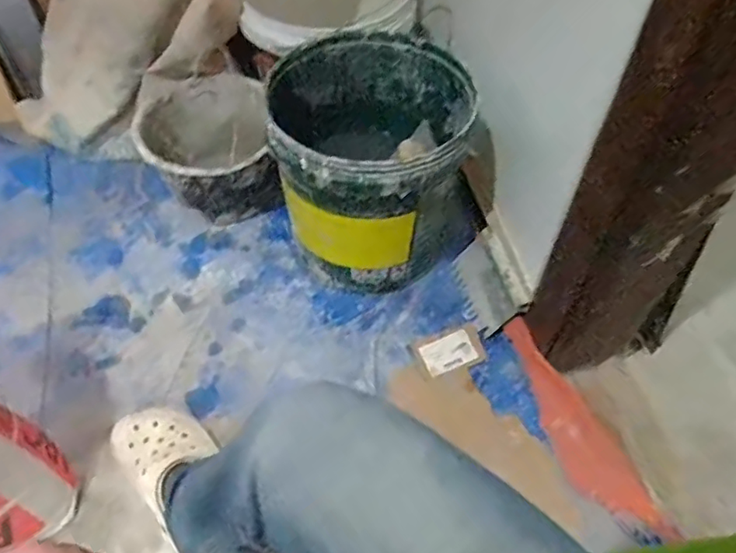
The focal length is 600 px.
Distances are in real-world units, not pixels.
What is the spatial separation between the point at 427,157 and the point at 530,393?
396 mm

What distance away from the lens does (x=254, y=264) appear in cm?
102.3

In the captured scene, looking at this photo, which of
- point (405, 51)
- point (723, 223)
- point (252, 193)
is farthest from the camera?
point (723, 223)

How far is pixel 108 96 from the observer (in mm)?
1109

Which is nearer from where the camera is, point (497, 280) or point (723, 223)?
point (497, 280)

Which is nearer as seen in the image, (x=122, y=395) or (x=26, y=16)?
(x=122, y=395)

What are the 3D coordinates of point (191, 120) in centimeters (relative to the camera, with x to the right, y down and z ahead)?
(-34.4, -30.3, 114.6)

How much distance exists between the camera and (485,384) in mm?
912

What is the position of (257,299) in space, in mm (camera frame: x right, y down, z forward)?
(-186, 39, 996)

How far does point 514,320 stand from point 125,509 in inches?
24.45

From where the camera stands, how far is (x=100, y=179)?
3.975 feet

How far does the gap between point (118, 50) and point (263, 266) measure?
46.9cm

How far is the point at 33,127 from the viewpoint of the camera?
1.309m

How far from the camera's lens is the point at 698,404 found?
99.6 centimetres

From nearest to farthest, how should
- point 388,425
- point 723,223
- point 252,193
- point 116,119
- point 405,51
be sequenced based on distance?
point 388,425
point 405,51
point 252,193
point 116,119
point 723,223

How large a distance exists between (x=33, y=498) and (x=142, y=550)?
0.150 m

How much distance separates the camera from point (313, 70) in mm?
915

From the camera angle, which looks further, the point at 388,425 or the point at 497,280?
the point at 497,280

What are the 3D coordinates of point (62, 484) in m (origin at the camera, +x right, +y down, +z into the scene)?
(-0.396, 0.269, 0.764)

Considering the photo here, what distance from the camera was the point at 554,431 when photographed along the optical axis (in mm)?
896

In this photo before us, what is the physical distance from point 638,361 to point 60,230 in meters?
1.077

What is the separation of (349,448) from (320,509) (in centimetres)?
4.3

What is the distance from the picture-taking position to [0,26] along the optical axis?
3.899 feet
